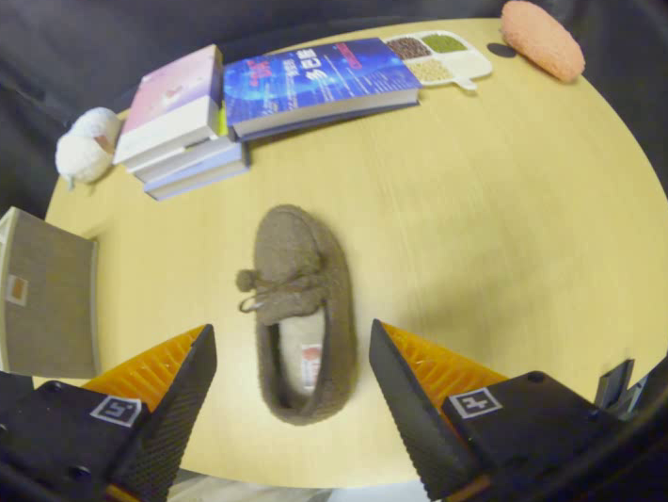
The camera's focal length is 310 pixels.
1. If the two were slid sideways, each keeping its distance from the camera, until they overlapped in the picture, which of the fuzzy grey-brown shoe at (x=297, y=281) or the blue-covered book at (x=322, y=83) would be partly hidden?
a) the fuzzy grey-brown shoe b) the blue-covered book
b)
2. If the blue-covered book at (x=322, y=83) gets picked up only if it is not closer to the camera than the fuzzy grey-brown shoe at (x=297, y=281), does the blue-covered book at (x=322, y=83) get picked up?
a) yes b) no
a)
